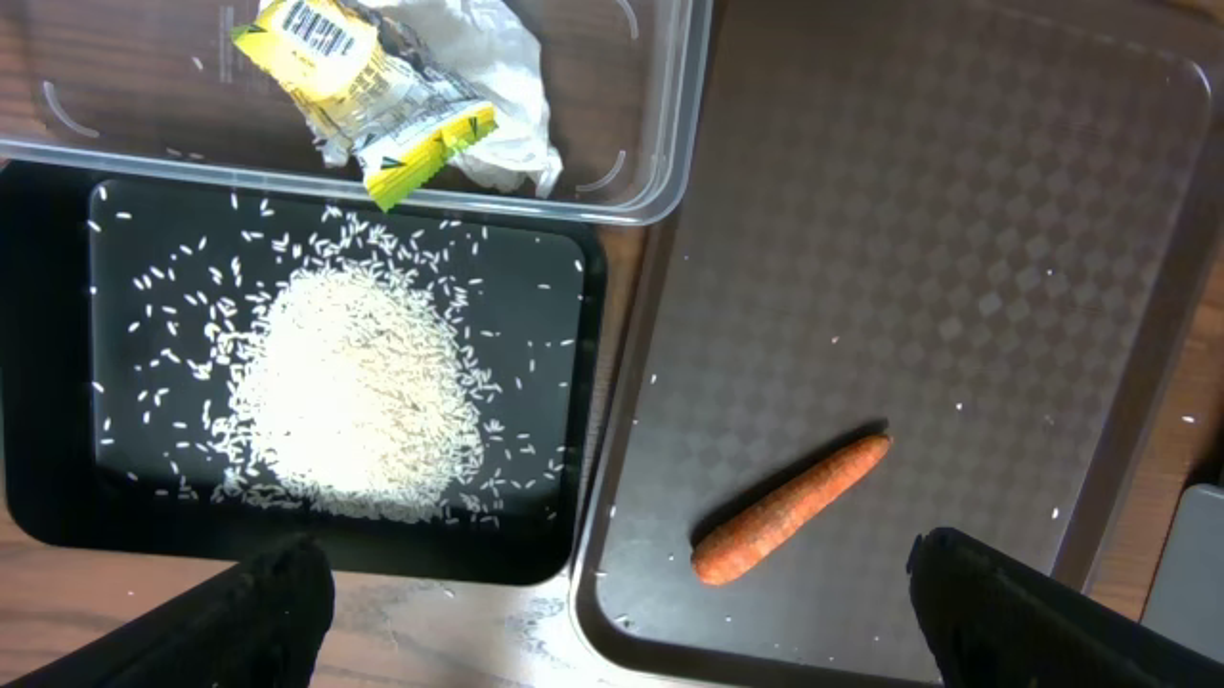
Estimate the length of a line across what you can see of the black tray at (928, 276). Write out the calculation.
Real size ≈ 30.7 cm
Edges: (645, 279), (1159, 398)
Size in pixels = √((1159 - 645)² + (398 - 279)²) = 528 px
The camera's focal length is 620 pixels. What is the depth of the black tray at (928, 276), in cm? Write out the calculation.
Depth = focal length · real size / size in pixels = 620 · 30.7 / 528 = 36.0 cm
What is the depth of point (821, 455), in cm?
35.3
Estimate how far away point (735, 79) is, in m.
0.316
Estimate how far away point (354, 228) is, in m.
0.316
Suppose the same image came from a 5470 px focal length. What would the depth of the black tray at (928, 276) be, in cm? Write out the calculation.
Depth = focal length · real size / size in pixels = 5470 · 30.7 / 528 = 318.0 cm
